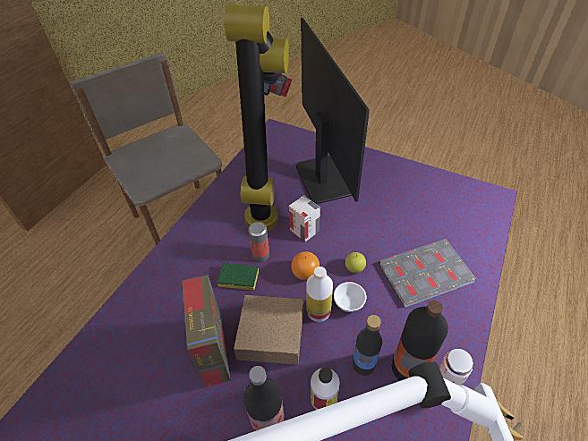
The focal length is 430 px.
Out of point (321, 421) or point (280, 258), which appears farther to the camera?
point (280, 258)

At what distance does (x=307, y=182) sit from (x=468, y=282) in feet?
2.08

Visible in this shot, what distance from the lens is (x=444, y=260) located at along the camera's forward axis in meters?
1.28

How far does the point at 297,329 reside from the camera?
1105 mm

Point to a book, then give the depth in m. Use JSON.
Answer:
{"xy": [426, 272], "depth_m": 1.261}

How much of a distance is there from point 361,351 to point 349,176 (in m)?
0.51

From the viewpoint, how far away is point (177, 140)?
2144 millimetres

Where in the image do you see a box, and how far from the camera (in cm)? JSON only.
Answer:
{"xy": [304, 218], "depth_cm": 128.2}

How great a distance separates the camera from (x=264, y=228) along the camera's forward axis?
4.063 ft

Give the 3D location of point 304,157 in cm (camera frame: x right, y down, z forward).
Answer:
(4.2, -24.1, 163.4)

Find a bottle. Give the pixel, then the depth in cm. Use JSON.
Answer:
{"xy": [324, 388], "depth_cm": 95.2}

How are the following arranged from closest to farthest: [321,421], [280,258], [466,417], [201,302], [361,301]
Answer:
[321,421] < [466,417] < [201,302] < [361,301] < [280,258]

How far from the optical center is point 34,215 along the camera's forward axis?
7.842 ft

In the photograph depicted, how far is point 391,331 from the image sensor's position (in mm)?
1165

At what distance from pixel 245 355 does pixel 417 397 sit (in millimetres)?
478

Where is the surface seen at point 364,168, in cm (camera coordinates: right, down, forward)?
(26.5, -19.4, 158.7)

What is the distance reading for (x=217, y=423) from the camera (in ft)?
3.39

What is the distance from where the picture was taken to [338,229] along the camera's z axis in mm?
1401

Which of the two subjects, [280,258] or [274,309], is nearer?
[274,309]

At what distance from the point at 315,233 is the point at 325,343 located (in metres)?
0.37
